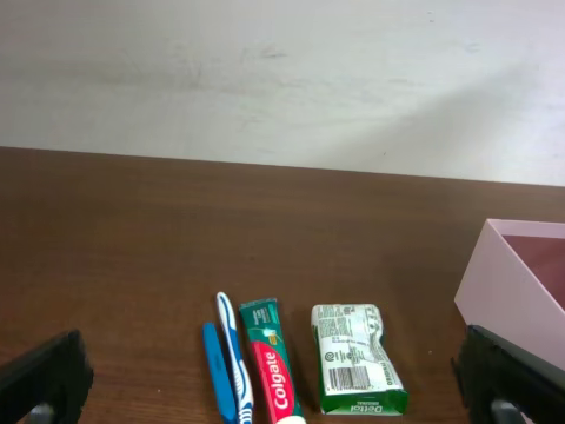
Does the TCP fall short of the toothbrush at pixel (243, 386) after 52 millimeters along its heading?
Yes.
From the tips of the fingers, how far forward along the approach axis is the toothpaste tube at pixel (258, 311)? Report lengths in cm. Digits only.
18.7
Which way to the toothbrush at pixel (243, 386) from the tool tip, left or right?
left
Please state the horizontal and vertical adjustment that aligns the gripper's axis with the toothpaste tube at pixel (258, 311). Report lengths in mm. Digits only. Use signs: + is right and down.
-16, 148
